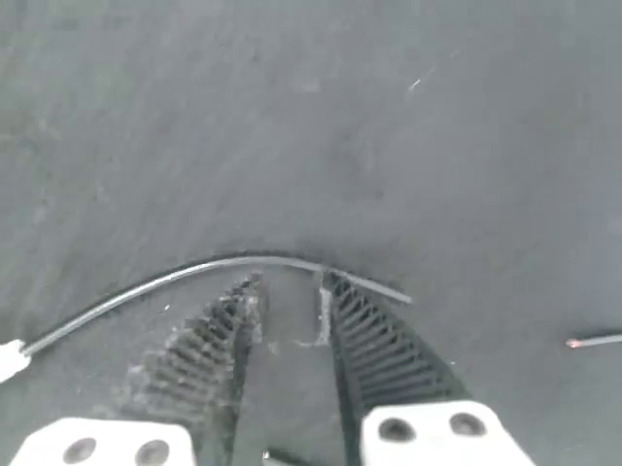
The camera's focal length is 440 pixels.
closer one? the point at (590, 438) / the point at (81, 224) The point at (81, 224) is the nearer one.
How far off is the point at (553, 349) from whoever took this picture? About 6.7 inches.
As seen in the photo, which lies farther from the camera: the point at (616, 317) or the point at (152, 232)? The point at (616, 317), I'd say.
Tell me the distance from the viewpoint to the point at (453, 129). About 5.8 inches from the camera.
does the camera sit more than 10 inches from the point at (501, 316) No
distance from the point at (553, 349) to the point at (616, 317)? Close to 1.1 inches.
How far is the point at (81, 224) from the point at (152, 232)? 0.8 inches
